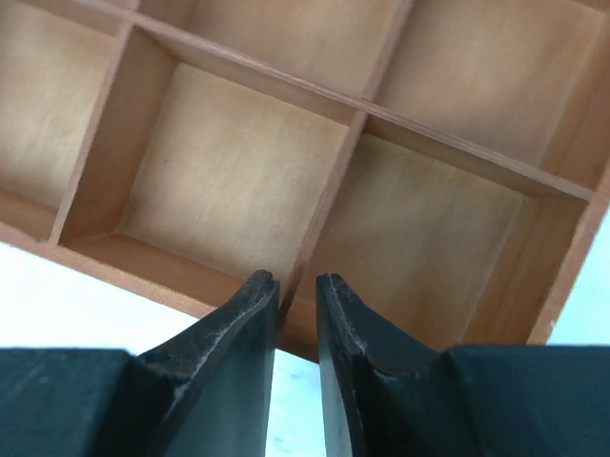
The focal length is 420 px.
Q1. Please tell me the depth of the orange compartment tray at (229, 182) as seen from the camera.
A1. 7.1 in

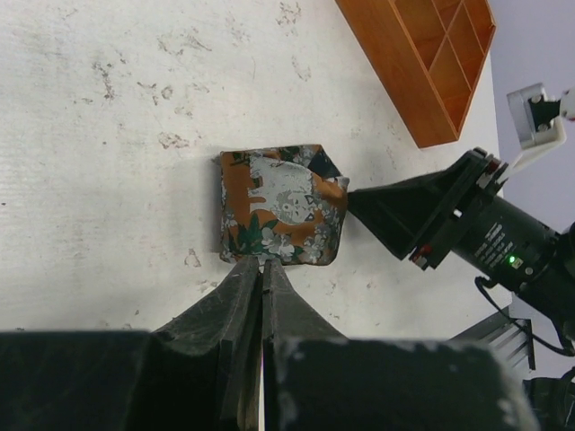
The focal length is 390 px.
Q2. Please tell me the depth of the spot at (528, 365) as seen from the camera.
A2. 28.4 in

